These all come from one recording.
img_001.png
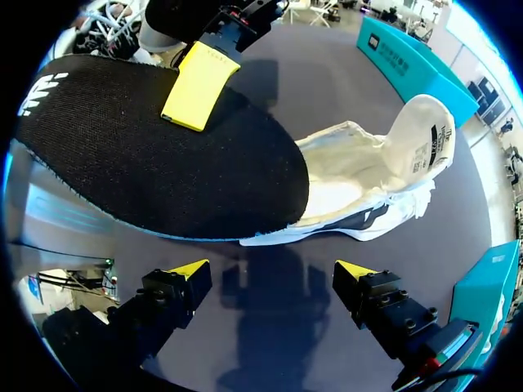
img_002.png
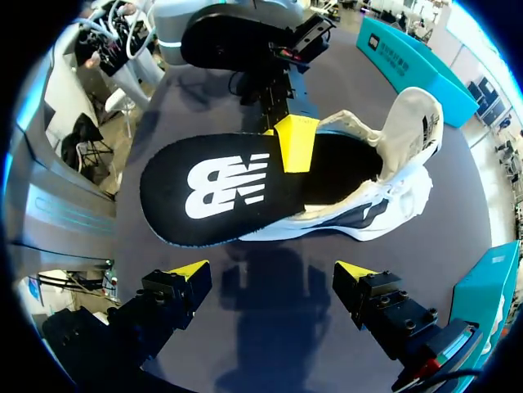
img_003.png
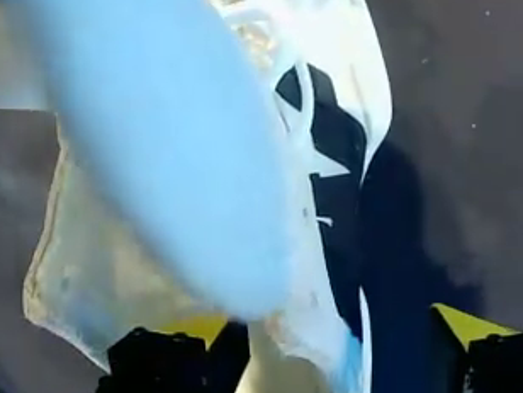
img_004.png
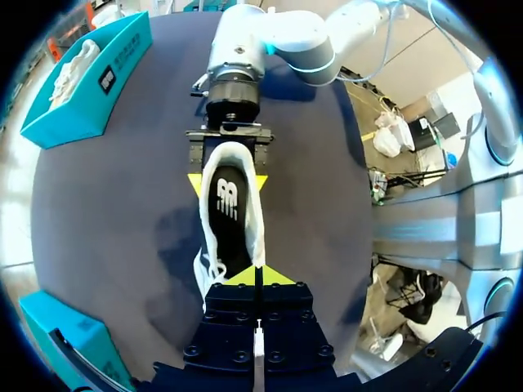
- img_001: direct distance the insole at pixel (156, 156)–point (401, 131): 15.8 centimetres.
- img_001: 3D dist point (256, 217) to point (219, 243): 14.6 centimetres.
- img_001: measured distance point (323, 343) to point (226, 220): 22.4 centimetres.
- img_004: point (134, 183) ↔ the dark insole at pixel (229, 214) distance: 18.8 centimetres.
